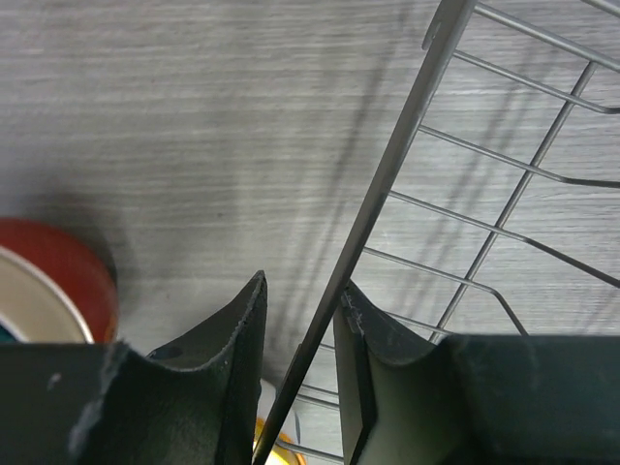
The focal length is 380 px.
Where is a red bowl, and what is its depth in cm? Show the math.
Position in the image: (54, 252)
Opposite edges: (19, 219), (116, 326)
Size in the image = √((116 − 19)² + (326 − 219)²) = 144 px
Actual size ≈ 7.0 cm
Distance = focal length × actual size ÷ size in the image = 380 × 7.0 ÷ 144 = 18.5 cm
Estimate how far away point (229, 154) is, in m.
0.195
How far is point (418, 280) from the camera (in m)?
0.220
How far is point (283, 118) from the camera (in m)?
0.187
